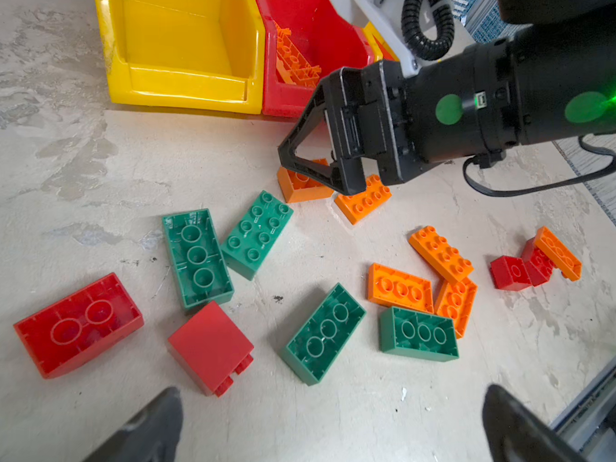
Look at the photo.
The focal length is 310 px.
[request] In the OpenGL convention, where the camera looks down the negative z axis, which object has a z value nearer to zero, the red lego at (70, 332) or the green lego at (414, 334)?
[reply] the red lego
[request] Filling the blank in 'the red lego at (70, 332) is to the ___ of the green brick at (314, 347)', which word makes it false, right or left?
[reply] right
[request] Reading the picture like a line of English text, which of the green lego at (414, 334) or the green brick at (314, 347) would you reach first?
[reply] the green brick
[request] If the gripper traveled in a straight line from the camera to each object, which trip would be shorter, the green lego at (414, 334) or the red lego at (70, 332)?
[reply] the red lego
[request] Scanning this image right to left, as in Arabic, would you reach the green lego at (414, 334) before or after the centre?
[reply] before
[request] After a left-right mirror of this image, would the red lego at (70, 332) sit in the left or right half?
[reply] right
